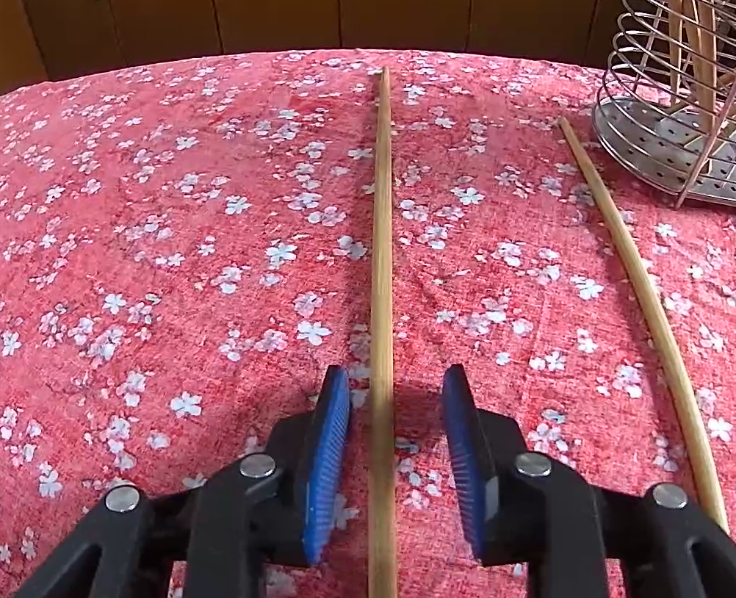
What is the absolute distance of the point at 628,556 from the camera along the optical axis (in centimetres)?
6.3

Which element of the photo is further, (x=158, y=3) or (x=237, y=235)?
(x=158, y=3)

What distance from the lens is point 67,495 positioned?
0.110 m

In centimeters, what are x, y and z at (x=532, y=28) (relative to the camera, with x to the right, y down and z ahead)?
(47.3, -78.8, 109.1)

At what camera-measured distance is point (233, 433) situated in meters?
0.125

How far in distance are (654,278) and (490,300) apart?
70mm

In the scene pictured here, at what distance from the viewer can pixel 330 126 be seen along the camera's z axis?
211mm

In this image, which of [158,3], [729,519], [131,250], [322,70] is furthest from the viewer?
[158,3]

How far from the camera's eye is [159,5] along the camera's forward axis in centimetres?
106.6

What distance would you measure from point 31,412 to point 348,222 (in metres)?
0.142

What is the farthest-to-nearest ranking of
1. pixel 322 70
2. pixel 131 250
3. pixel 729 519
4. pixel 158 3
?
pixel 158 3, pixel 322 70, pixel 131 250, pixel 729 519

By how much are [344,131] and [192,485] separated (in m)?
0.167

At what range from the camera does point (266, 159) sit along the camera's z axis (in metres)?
0.198

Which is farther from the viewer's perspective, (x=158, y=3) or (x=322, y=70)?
(x=158, y=3)

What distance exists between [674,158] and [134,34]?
1538mm

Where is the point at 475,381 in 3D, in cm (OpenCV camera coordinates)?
(3.2, 2.5, 13.2)

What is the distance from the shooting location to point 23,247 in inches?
6.77

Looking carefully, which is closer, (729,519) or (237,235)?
(729,519)

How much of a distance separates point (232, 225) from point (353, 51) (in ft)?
0.541

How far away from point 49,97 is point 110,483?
0.308 m

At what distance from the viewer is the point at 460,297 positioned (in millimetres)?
150

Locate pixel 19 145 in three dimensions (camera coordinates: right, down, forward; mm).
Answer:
(-238, -96, 226)

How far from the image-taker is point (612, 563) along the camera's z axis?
0.095 metres
